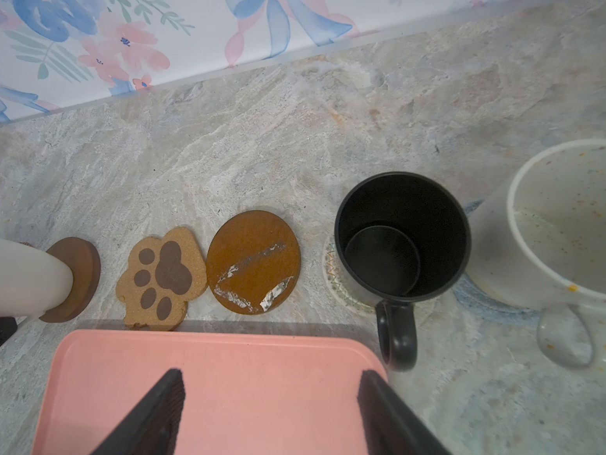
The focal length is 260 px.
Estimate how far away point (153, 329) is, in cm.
31.7
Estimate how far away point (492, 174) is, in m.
0.269
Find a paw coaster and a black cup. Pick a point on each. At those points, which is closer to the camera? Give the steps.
Paw coaster: at (164, 279), depth: about 33.2 cm
Black cup: at (401, 223), depth: about 24.7 cm
Comparison: 24.7 < 33.2
Closer to the camera: black cup
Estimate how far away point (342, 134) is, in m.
0.328
